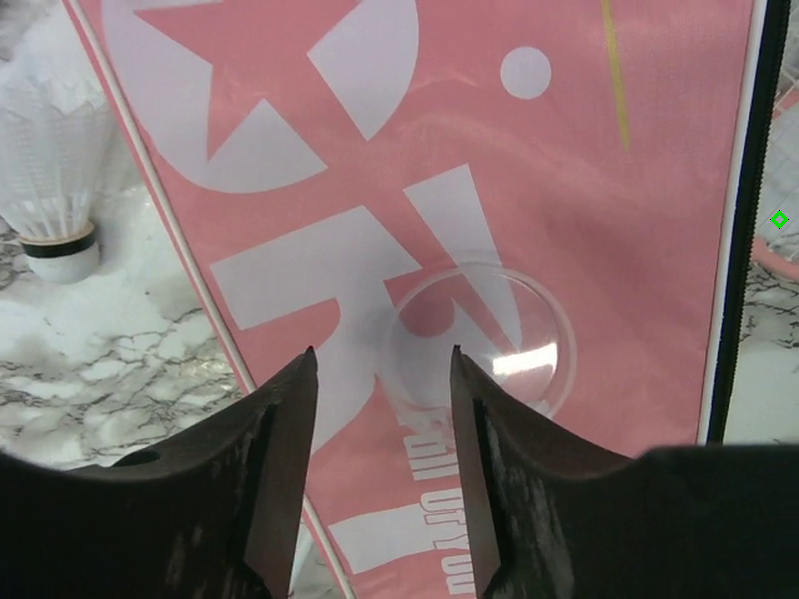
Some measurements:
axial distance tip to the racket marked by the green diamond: 68 mm
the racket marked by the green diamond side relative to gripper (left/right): right
